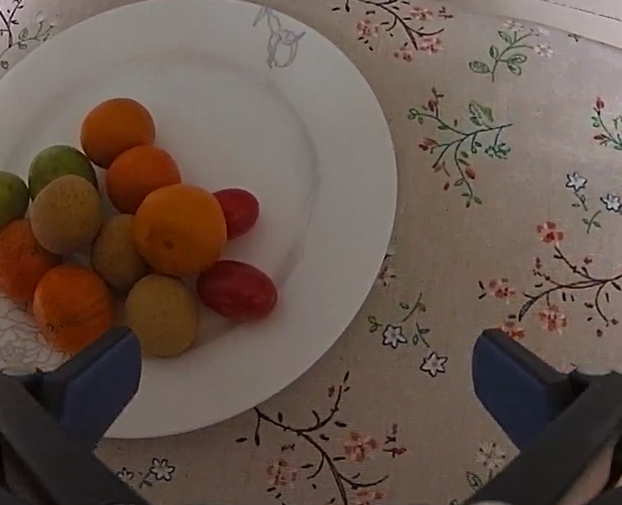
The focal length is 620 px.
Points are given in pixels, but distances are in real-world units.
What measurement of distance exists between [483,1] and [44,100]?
0.663 m

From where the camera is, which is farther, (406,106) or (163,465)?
(406,106)

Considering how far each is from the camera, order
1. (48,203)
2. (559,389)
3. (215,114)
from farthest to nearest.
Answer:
(215,114) > (48,203) > (559,389)

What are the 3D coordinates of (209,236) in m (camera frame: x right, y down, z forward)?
(-0.034, -0.005, 0.211)

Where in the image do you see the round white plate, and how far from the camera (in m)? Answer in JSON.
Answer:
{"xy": [340, 131], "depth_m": 0.251}

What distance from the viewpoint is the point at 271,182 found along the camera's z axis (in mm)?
253

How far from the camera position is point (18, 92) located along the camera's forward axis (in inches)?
10.73

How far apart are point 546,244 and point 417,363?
72 millimetres

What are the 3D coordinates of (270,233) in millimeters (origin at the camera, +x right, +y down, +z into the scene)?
(-16, -8, 245)

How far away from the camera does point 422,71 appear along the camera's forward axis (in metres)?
0.277

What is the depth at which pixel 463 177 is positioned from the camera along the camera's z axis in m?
0.257

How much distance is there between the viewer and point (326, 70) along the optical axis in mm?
261

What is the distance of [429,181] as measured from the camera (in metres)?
0.256

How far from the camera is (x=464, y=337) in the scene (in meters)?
0.230

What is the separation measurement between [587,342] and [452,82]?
0.427 feet

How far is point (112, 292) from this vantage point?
8.88 inches

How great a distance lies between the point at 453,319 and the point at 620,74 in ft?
0.502

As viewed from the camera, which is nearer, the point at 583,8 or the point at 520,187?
the point at 520,187
